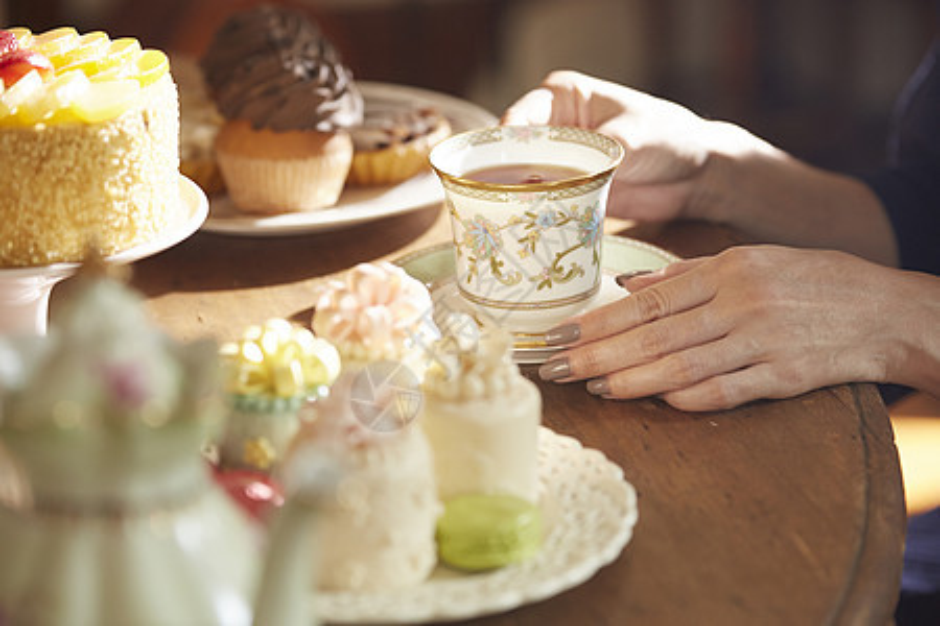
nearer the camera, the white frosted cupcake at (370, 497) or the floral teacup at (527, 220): white frosted cupcake
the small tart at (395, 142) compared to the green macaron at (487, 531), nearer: green macaron
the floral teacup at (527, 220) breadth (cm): 6.9
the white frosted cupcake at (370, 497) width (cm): 4.1
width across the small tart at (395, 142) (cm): 6.4
